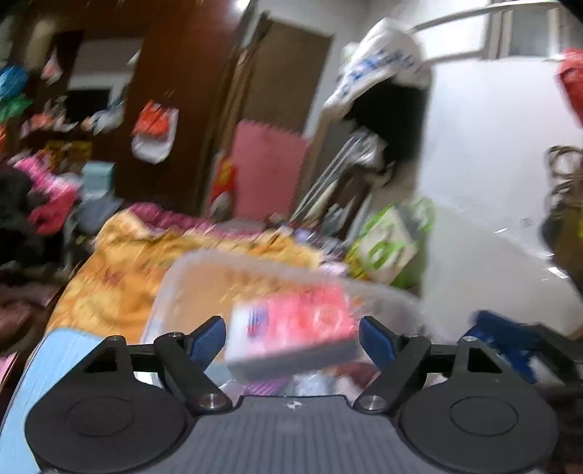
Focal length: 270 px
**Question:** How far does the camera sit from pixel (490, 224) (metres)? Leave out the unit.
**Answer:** 0.70

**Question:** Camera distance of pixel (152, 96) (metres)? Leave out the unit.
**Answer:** 1.67

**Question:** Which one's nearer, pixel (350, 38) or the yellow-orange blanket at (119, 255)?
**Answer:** yellow-orange blanket at (119, 255)

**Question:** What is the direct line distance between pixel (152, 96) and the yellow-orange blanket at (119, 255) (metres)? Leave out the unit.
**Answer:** 1.62

